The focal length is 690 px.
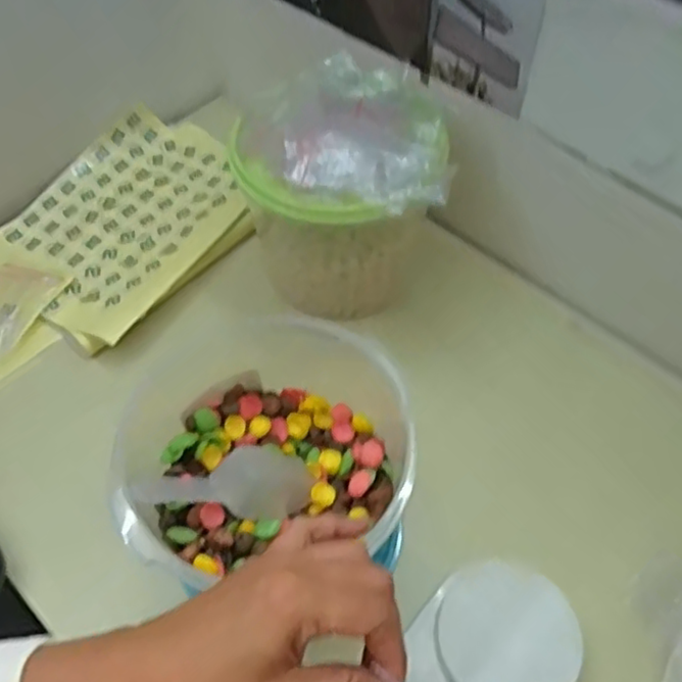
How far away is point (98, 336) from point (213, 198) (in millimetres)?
232

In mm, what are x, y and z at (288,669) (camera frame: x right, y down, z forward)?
(-23, 143, 299)

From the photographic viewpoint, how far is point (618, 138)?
59.7 centimetres

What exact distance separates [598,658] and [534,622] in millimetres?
70

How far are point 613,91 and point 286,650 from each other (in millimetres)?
513

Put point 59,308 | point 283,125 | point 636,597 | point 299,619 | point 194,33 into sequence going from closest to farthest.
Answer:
point 299,619
point 636,597
point 283,125
point 59,308
point 194,33

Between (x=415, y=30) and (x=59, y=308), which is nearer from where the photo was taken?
(x=415, y=30)

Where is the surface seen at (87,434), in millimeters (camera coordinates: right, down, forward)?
(-268, 99, 728)

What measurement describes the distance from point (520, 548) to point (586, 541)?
0.196ft

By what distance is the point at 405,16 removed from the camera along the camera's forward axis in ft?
2.265

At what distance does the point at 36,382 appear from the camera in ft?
2.435

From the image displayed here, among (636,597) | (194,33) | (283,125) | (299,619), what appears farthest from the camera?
(194,33)

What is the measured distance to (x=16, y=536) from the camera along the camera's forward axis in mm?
685

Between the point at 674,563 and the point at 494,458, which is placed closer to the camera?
the point at 674,563

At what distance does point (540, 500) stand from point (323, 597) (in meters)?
0.399

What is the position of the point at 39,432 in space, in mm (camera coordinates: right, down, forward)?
(-319, 97, 727)

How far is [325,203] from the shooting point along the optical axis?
24.32 inches

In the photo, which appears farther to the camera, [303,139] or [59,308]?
[59,308]

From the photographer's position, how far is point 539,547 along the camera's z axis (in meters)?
0.622

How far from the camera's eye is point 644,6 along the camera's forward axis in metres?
0.525

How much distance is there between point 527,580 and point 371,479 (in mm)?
164

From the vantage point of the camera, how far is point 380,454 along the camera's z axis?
0.551m

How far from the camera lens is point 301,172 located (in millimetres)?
618
